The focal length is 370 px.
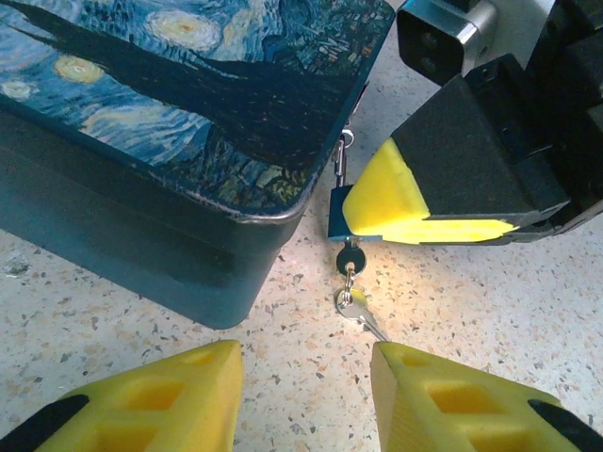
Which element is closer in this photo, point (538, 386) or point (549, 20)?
point (549, 20)

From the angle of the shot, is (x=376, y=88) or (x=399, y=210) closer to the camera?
(x=399, y=210)

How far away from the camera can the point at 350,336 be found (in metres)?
0.154

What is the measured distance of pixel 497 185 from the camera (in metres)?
0.124

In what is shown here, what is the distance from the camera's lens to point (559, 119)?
12.2 cm

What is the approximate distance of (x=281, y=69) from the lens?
12.0cm

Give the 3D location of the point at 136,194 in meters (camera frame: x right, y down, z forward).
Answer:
(-0.039, -0.007, 0.086)

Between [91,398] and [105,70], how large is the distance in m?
0.080

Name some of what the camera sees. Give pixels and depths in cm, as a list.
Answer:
- speckled desk [489, 301]: 18.8 cm
- slim dark-headed key [350, 259]: 16.5 cm
- blue-lidded dark tin box [141, 217]: 9.7 cm

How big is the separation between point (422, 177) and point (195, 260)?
0.084 metres

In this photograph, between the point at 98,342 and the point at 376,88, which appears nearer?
the point at 98,342

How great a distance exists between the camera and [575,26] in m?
0.112

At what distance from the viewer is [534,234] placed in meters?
0.148

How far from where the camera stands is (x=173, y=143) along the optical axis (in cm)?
8.7

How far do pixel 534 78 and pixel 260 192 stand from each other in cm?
12.0

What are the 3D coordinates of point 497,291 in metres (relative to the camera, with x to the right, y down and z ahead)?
(0.105, 0.035, 0.194)

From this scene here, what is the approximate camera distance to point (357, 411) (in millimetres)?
136

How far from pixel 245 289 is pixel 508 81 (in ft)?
0.405
